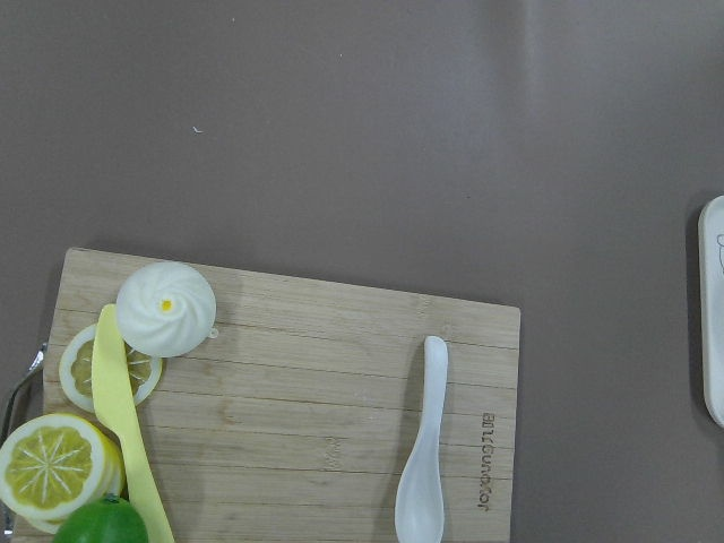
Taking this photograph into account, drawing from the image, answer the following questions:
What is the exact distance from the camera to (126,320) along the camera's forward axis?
1.026 feet

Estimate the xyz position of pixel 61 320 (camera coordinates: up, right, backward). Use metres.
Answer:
(-0.029, -0.190, -0.331)

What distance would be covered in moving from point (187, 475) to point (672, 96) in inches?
21.43

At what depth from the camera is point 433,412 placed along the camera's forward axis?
37.0cm

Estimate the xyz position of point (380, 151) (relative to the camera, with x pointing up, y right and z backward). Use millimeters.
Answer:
(99, 15, -422)

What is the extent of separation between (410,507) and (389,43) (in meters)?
0.360

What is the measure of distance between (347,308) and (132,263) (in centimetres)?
14.9

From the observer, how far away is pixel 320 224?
400 mm

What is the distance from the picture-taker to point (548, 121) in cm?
46.9

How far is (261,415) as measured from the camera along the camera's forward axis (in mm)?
357

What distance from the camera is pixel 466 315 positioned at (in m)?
0.408

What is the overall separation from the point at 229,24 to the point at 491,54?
0.736 feet

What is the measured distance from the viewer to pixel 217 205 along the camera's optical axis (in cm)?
38.1

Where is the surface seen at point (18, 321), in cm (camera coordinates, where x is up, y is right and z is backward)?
(-3.0, -22.0, -33.6)

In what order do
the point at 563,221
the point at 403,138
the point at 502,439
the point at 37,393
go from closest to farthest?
the point at 37,393, the point at 502,439, the point at 403,138, the point at 563,221

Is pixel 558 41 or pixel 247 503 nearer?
pixel 247 503

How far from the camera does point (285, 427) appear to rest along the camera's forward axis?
36.0cm

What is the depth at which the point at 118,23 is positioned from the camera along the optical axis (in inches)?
14.99

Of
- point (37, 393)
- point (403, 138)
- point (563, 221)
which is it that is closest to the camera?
point (37, 393)

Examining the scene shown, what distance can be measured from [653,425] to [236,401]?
1.152 ft

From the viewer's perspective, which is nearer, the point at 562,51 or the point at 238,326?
the point at 238,326

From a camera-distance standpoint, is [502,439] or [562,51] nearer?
[502,439]
